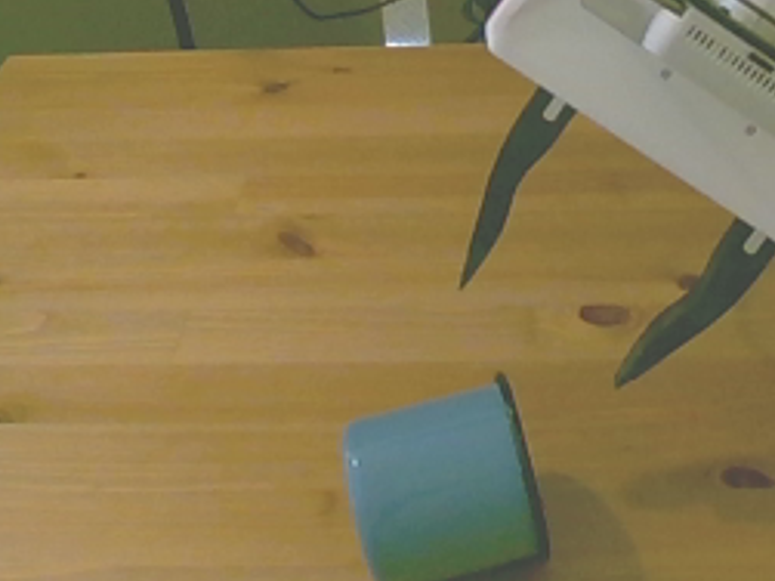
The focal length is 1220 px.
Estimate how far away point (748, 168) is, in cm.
53.4
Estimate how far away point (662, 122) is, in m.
0.533
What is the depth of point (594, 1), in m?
0.529
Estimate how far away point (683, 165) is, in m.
0.536
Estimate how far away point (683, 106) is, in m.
0.532
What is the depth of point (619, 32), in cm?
52.8
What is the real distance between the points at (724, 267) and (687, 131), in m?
0.066
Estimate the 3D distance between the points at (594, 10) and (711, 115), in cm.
6.9
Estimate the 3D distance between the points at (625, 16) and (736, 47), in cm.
5.0
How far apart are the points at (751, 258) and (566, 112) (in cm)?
10.6
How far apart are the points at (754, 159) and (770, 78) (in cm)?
3.6
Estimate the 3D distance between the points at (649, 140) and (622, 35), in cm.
4.8
